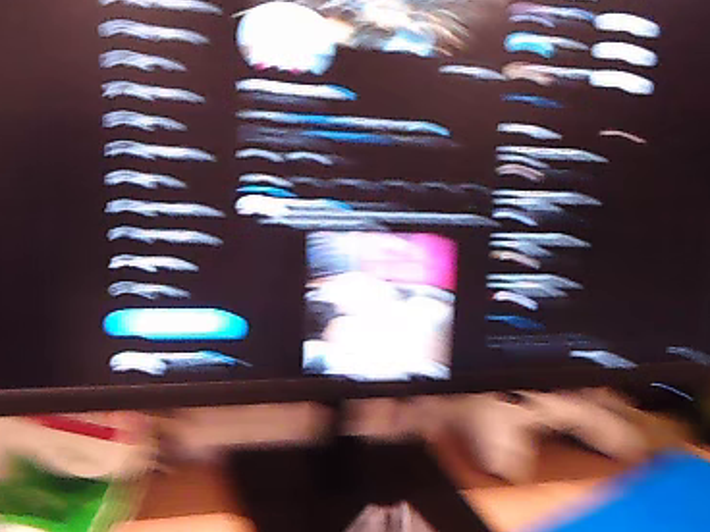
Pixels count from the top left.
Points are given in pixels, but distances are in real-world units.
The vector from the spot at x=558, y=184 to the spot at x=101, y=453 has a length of 364 mm.
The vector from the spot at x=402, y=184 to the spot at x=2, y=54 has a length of 239 mm.
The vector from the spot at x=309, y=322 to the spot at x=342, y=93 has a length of 144 mm.
